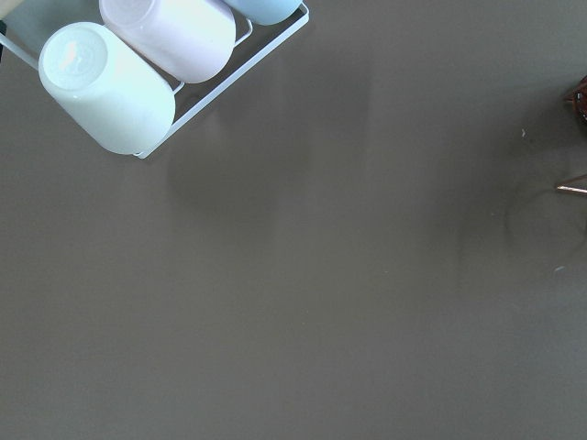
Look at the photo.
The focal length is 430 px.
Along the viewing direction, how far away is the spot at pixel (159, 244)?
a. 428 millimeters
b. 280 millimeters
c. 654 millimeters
a
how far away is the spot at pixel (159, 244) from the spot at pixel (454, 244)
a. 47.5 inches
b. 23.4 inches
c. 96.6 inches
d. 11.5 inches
d
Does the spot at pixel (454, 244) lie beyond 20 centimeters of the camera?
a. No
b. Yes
b
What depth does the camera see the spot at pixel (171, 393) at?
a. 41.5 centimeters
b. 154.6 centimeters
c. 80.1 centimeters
a
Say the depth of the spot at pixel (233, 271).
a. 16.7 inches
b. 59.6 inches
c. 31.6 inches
a
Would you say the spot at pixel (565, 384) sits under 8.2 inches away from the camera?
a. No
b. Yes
a
